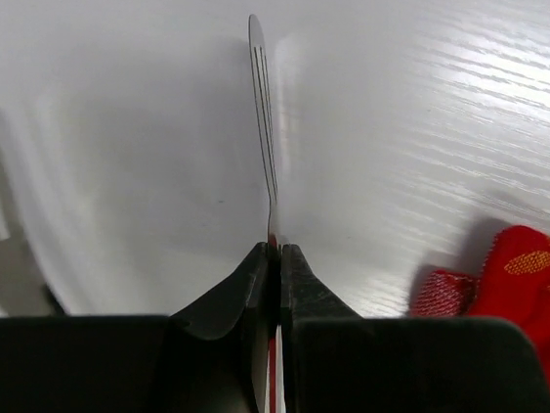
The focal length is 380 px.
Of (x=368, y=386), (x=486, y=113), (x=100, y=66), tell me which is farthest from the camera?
(x=100, y=66)

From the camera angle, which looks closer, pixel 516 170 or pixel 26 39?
pixel 516 170

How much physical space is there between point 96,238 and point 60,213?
0.020 metres

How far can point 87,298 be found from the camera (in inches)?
7.34

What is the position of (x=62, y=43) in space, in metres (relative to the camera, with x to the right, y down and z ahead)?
(-0.088, -0.067, 0.160)

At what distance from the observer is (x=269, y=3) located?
139 millimetres

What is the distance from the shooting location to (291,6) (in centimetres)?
13.7

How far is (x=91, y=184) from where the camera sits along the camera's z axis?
0.562 ft

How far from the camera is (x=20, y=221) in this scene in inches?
7.25

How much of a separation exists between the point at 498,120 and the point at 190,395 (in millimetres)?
134

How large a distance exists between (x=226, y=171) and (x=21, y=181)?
10.0 cm

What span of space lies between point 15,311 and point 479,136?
21.6 centimetres

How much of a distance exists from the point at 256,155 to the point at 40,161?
0.101 metres

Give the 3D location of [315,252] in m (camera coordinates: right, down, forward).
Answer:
(0.016, 0.018, 0.155)

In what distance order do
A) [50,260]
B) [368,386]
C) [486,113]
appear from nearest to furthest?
[368,386] → [486,113] → [50,260]

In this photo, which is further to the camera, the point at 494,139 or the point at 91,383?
the point at 494,139

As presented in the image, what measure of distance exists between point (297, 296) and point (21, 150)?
154 millimetres

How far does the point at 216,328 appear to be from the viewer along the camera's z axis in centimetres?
7.0

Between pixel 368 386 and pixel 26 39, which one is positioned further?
pixel 26 39

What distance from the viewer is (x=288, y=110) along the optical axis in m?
0.145

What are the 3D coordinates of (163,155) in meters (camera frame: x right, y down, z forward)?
(-0.046, -0.021, 0.161)

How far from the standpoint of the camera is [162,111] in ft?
0.515

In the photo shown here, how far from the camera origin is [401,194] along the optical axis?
14.3 centimetres
